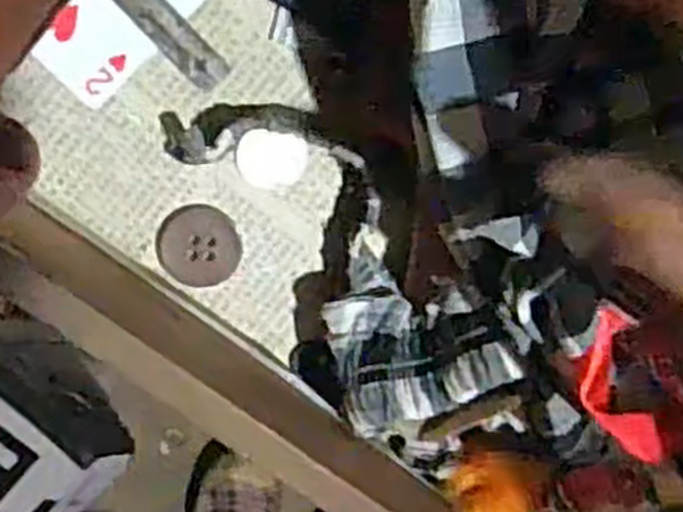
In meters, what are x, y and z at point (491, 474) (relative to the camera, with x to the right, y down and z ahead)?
(0.054, 0.079, 0.356)

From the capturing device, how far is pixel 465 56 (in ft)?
0.881

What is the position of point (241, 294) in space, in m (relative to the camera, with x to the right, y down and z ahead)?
(-0.037, 0.014, 0.363)

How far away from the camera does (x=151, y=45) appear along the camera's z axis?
33.4 cm

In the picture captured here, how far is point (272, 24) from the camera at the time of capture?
34.0cm

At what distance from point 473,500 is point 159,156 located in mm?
167

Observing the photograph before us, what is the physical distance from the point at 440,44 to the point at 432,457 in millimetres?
172

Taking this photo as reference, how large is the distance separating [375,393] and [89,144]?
0.132 meters

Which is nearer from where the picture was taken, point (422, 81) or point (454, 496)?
point (422, 81)

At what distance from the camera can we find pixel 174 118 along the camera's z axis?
0.343 m

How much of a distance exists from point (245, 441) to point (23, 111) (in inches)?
5.66

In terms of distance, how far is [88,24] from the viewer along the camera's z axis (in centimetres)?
32.8

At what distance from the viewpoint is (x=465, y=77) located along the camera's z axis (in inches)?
10.63

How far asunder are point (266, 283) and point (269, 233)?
0.019 metres

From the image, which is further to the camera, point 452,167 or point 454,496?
point 454,496

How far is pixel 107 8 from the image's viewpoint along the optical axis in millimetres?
328

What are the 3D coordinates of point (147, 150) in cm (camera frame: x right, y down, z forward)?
(-6.9, -3.8, 34.5)

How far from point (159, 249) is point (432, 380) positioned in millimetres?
109

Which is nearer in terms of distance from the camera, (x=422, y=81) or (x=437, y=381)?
(x=422, y=81)

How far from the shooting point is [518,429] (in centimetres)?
35.7

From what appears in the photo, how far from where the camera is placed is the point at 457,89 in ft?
0.888
